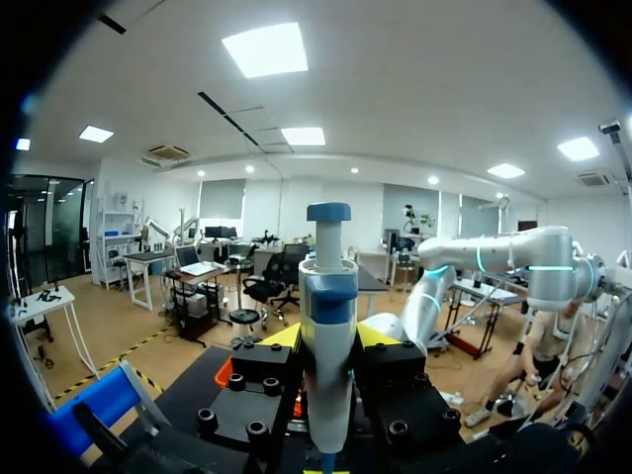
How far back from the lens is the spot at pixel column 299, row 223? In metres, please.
5.376 m or so.
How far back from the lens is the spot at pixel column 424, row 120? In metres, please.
1.995 m or so.
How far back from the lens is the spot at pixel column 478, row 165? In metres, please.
2.847 m or so.
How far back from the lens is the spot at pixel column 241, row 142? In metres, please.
3.216 m or so.
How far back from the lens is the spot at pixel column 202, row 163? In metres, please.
3.837 m or so.
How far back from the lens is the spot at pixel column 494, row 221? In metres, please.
4.860 m or so.
